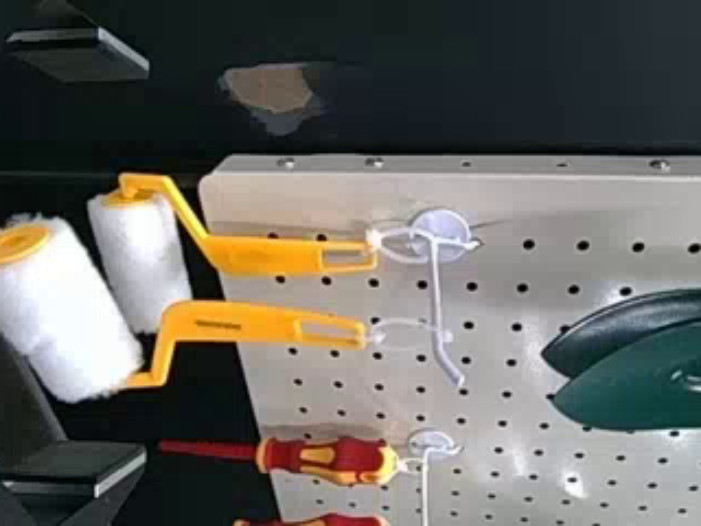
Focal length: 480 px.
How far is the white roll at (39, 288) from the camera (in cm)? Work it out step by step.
True size ≈ 8.3 cm
Edges: (5, 229), (101, 393)
Apparent size = sqrt((101 - 5)^2 + (393 - 229)^2) = 190 px
Distance from the camera = focal length * true size / apparent size = 480 * 8.3 / 190 = 21.0 cm
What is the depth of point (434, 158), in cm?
26.9
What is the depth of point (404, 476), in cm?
38.5
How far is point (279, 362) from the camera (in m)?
0.331
